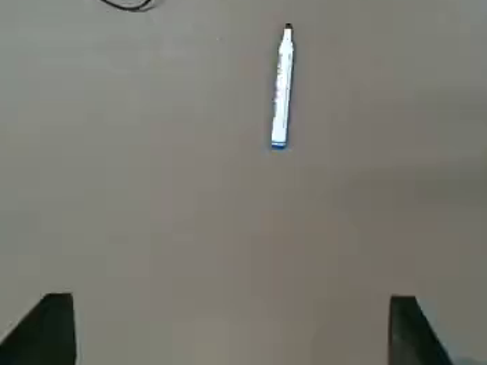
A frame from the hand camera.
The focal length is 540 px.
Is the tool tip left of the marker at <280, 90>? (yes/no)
Yes
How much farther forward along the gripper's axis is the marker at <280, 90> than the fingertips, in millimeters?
434 mm
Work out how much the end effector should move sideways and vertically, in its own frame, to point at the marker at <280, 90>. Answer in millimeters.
20 mm right, 40 mm up
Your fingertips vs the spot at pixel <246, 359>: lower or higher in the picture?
Higher
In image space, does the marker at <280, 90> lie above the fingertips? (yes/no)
Yes
